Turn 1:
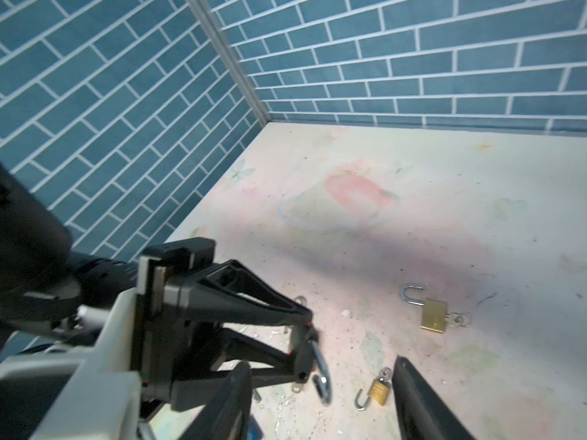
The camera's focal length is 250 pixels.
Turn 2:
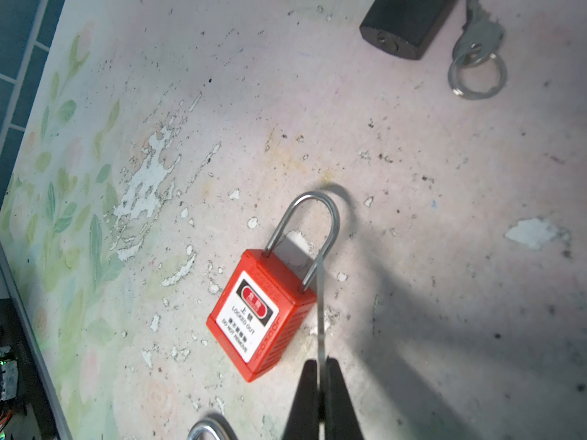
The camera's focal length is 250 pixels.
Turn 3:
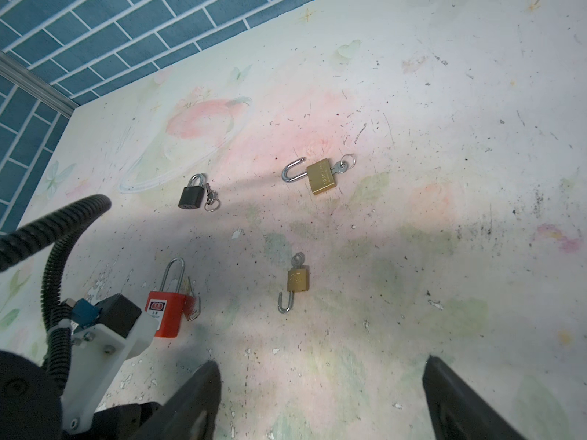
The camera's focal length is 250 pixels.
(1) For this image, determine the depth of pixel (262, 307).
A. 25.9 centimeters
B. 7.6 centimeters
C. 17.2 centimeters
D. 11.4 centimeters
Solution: A
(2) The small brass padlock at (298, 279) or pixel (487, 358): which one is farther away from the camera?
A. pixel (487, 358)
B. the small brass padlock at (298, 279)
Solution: B
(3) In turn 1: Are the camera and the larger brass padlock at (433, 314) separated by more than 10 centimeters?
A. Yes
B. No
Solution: A
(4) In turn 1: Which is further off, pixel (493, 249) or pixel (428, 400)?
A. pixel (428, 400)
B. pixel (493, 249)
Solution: B
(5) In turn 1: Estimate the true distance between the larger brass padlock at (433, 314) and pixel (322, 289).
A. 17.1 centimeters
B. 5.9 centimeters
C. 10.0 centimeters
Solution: A
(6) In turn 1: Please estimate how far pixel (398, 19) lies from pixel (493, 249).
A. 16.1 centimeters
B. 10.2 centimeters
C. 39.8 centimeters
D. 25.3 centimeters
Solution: C
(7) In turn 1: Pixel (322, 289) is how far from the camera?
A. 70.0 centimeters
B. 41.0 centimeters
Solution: B
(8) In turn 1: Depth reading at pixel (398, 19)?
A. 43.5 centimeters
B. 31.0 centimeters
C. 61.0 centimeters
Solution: A
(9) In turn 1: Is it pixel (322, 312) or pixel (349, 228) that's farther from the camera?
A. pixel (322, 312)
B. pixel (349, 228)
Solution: B
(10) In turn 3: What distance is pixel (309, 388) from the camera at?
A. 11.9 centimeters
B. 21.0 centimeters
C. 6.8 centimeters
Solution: B
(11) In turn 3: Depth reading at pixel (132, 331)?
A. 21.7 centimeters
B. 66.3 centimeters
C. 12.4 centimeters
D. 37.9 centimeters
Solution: A
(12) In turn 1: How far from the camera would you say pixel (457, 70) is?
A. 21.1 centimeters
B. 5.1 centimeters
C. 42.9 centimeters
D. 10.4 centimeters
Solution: C
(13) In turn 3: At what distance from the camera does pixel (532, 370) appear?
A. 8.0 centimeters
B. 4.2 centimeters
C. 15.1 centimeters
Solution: C
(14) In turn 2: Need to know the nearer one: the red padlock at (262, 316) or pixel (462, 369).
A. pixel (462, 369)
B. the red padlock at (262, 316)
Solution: A
